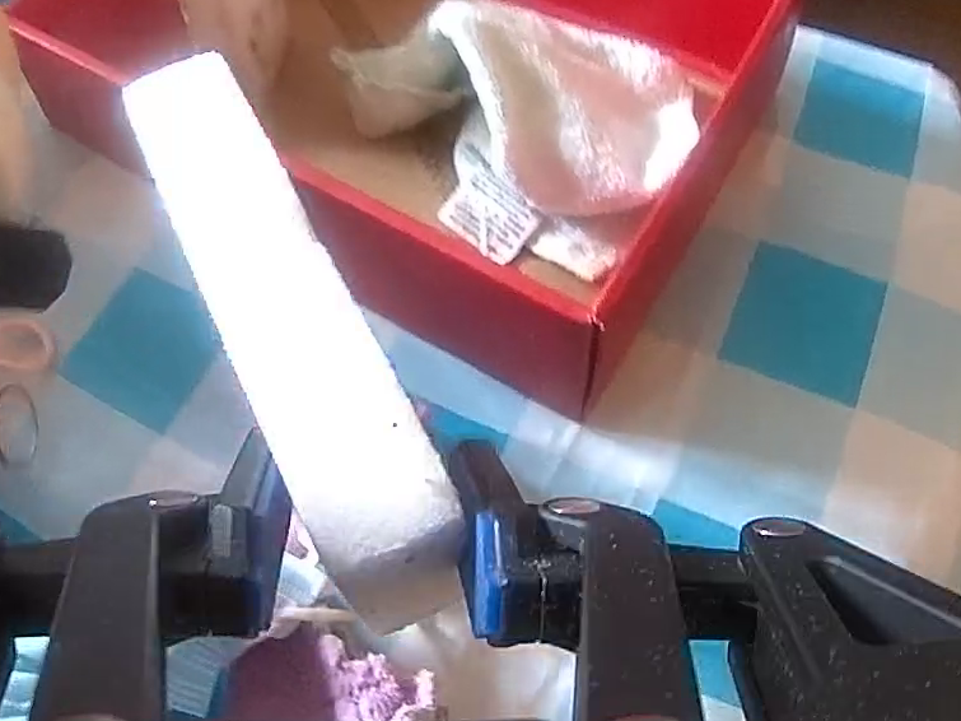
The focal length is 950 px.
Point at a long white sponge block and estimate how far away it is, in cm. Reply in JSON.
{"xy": [280, 297], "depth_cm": 12.4}
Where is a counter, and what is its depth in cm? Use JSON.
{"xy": [840, 322], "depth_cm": 31.1}
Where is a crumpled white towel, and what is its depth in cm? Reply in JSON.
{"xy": [560, 119], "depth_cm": 32.3}
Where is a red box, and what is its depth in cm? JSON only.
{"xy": [560, 246], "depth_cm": 33.8}
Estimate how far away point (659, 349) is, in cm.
31.9
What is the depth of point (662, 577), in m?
0.078
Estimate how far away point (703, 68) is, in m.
0.386
